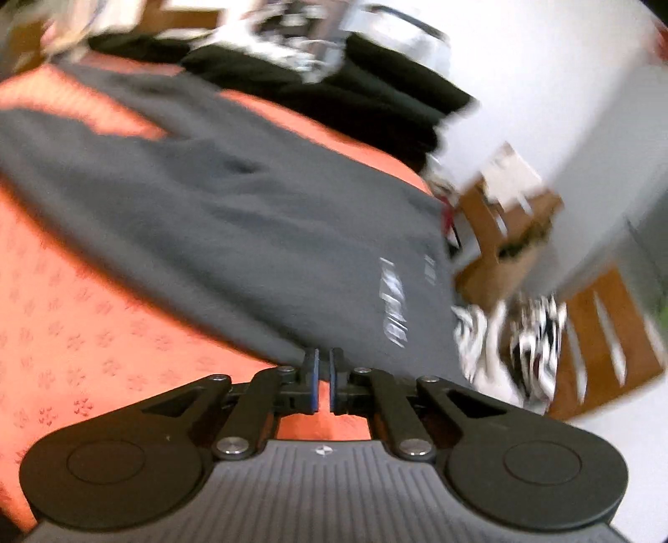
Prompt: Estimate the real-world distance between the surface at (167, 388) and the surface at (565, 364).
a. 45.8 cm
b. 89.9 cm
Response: b.

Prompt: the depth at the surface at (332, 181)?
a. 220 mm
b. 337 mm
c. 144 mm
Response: b.

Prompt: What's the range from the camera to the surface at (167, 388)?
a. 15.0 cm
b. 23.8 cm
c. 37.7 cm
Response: a.

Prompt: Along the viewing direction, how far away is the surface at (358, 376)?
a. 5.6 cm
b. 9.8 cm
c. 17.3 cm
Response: b.

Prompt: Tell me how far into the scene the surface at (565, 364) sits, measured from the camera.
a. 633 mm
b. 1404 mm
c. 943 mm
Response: a.

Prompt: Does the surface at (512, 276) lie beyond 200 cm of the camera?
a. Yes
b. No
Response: b.

